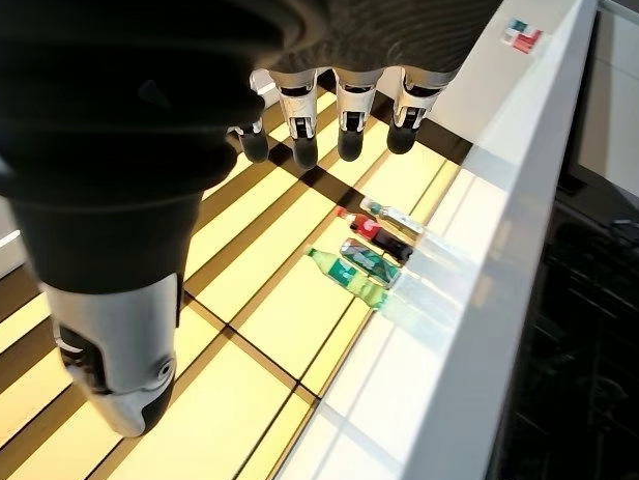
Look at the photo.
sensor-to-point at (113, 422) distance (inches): 3.1
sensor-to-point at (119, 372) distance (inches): 2.8
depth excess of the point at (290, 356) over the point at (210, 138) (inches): 31.9
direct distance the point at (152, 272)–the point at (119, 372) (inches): 1.0
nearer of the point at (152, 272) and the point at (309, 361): point at (152, 272)
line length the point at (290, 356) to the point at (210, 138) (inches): 34.6
